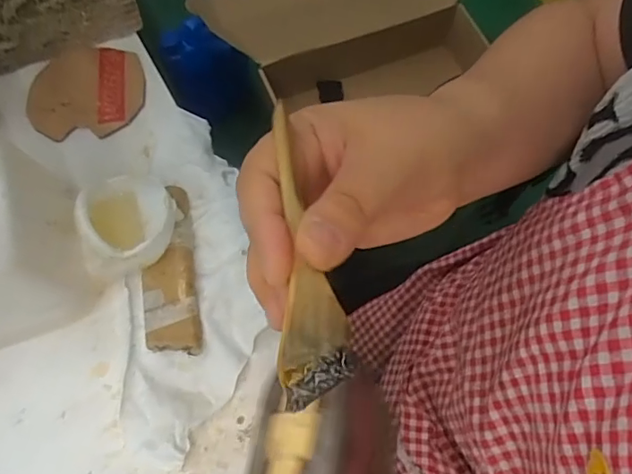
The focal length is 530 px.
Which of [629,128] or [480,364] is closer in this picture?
[629,128]

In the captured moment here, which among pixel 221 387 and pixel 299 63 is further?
pixel 299 63

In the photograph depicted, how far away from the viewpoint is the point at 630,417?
0.696 feet

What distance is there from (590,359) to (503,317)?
7.7 centimetres

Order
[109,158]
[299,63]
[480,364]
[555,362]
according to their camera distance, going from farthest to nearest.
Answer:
[299,63]
[109,158]
[480,364]
[555,362]

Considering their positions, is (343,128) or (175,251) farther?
(175,251)

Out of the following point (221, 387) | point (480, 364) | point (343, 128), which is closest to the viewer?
point (343, 128)

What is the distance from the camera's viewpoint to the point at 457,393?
0.37 metres

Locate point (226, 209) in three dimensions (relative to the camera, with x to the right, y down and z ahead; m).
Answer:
(-0.078, -0.024, 0.457)

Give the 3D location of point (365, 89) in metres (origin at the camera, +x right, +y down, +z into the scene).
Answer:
(0.079, -0.233, 0.831)

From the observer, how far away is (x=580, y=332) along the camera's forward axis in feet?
0.81

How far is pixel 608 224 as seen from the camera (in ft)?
0.83

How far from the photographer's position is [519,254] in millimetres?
310

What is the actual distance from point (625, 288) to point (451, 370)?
0.19m

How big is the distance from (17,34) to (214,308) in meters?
0.33

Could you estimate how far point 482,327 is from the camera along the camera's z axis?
328 mm

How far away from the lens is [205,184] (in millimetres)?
464

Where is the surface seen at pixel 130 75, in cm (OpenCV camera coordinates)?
(-17.9, -15.6, 50.7)

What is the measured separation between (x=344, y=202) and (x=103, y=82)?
1.314 ft

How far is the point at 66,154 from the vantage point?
0.48 m

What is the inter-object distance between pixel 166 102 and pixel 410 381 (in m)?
0.34

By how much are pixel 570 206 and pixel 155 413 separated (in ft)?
1.02

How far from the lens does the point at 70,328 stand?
1.389 ft
